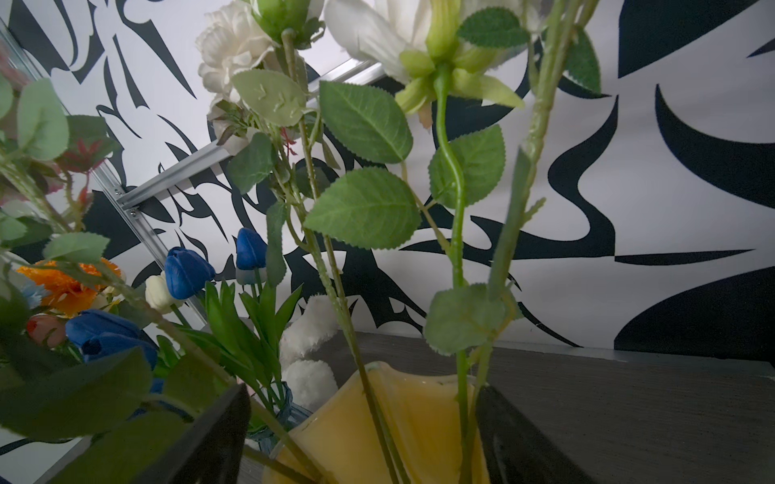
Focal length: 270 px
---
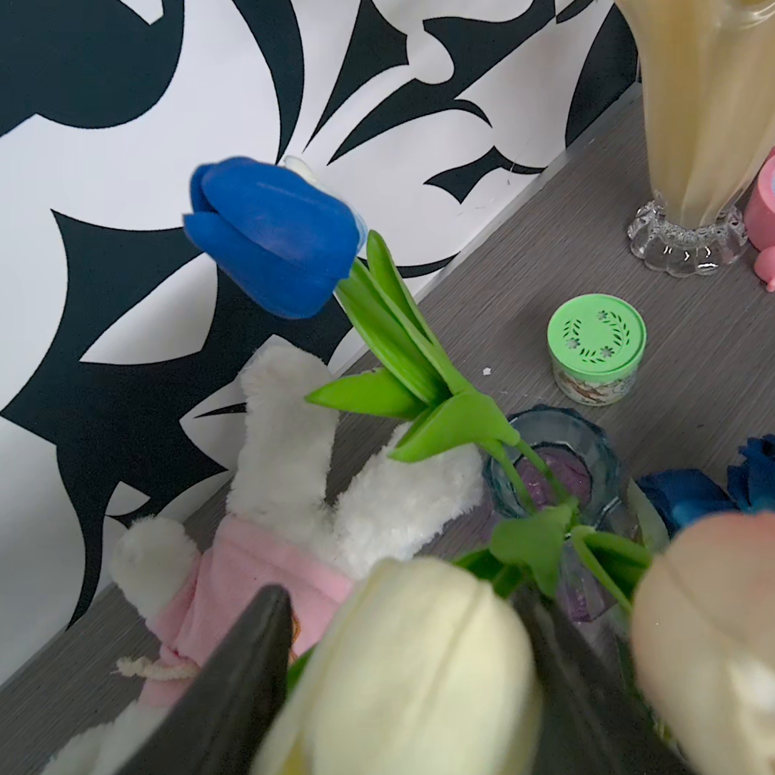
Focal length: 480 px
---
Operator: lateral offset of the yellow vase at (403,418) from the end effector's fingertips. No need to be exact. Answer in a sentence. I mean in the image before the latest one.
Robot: Lining my fingers up with the yellow vase at (403,418) takes a sideways move of 2 cm right.
